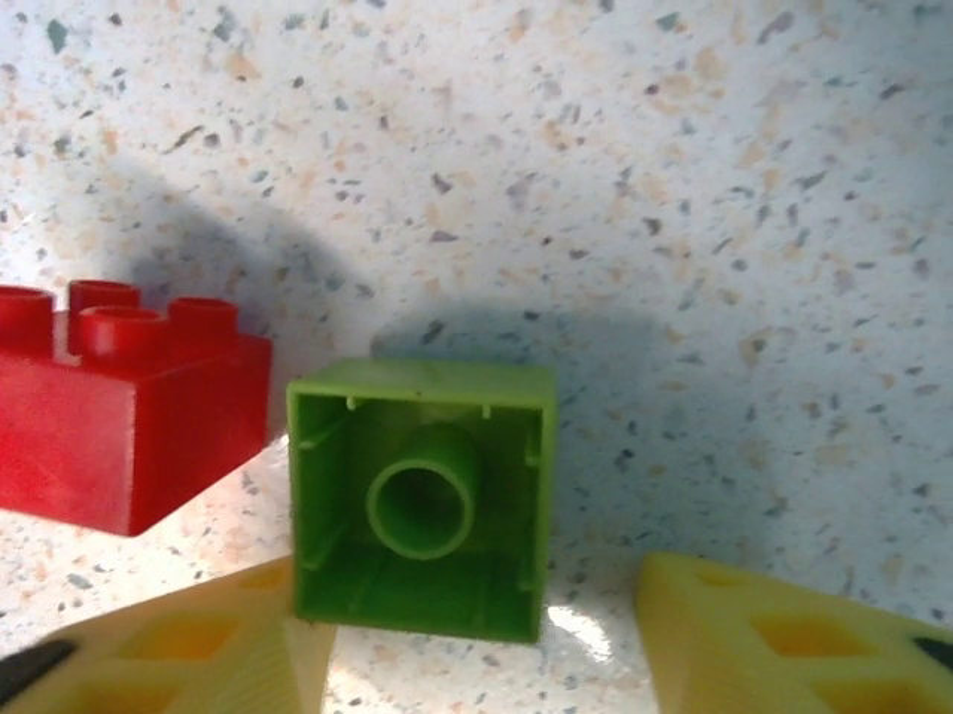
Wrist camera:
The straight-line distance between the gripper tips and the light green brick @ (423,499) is 0.02 metres.
